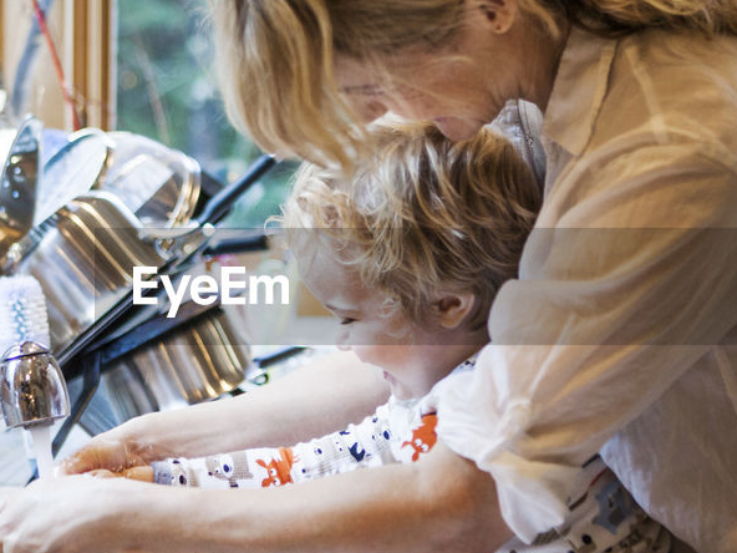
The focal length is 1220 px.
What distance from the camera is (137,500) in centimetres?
86

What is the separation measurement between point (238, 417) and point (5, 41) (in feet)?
4.34

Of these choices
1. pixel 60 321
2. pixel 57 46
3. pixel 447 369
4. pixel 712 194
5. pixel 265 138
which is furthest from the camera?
pixel 57 46

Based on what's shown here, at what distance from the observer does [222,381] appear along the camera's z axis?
1499 mm

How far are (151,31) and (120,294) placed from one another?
1.60m

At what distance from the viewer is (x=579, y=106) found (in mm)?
806

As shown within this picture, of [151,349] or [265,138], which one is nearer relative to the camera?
[265,138]

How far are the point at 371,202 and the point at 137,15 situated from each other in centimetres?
202

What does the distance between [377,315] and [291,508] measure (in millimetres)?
248

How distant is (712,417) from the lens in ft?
2.74

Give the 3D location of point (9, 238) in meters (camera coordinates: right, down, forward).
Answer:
(-0.41, -0.04, 1.38)

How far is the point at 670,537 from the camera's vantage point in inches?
37.9

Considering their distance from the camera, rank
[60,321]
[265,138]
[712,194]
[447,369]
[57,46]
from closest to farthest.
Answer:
1. [712,194]
2. [265,138]
3. [447,369]
4. [60,321]
5. [57,46]

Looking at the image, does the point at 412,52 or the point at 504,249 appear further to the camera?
the point at 504,249

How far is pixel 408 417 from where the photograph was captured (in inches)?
43.0

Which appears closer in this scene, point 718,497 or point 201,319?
point 718,497

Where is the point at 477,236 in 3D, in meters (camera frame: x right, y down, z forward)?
(0.09, -0.03, 0.98)

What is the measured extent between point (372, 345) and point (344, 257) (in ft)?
0.27

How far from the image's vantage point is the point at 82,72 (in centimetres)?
230

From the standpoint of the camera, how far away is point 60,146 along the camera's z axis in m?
1.63

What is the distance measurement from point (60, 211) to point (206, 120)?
1623 mm

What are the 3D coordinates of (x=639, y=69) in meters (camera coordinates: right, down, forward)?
(0.18, -0.13, 0.80)

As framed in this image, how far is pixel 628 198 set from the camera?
734 mm
